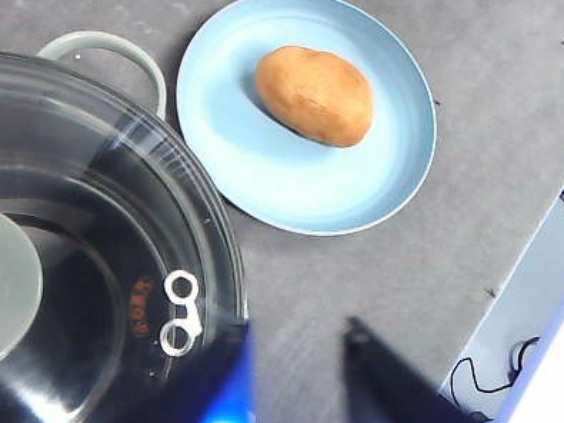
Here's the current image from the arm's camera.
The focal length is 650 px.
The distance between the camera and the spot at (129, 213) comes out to 33.9 cm.
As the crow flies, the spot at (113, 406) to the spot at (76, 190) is 11.3 cm.
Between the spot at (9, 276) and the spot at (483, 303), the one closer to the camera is the spot at (9, 276).
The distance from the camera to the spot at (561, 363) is 48.8 cm.
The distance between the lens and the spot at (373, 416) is 9.0 cm.
